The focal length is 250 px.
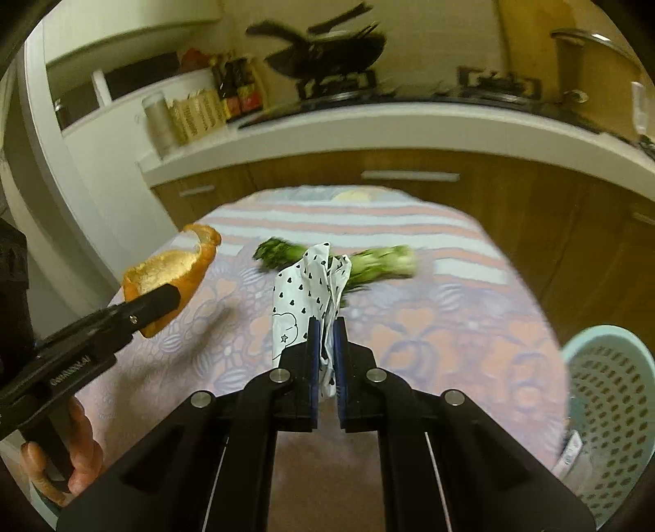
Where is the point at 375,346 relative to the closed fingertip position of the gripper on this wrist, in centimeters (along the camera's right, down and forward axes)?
(3.5, 2.3, 5.0)

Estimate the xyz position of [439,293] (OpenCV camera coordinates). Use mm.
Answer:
(93, 22, 194)

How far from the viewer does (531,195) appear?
27.1cm

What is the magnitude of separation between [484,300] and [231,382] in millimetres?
221

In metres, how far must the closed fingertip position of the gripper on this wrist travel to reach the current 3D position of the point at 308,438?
0.082

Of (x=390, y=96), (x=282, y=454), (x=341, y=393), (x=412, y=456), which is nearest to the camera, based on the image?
(x=412, y=456)

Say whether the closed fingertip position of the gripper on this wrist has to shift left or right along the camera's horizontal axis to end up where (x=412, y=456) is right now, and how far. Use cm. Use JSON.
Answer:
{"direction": "right", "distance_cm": 1.9}

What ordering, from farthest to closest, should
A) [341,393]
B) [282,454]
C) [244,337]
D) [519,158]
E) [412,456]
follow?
[519,158], [244,337], [282,454], [341,393], [412,456]

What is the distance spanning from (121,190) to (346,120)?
619mm

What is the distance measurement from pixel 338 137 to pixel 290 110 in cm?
23.2

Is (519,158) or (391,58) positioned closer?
(519,158)

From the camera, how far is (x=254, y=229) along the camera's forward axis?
0.332 metres

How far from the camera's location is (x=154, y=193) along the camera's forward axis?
59.7 centimetres

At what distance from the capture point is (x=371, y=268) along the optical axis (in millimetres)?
217

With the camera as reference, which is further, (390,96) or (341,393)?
(390,96)

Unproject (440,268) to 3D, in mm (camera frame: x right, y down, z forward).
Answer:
(102, 1, 211)

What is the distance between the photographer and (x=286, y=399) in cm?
7.2

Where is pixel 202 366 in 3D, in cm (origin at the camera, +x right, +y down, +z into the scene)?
(-11.4, 9.2, 19.9)

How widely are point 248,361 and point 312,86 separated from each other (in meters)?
0.653

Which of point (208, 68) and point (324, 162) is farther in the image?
point (208, 68)

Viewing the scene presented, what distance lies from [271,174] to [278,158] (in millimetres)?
41

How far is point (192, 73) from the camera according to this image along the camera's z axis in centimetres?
57.6

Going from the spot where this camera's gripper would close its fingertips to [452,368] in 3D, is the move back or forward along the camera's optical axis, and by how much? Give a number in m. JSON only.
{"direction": "forward", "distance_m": 0.021}

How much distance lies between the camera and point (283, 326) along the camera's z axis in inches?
5.83

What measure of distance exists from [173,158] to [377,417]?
2.150ft

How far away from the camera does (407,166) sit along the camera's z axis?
0.333 meters

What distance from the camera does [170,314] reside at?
141 mm
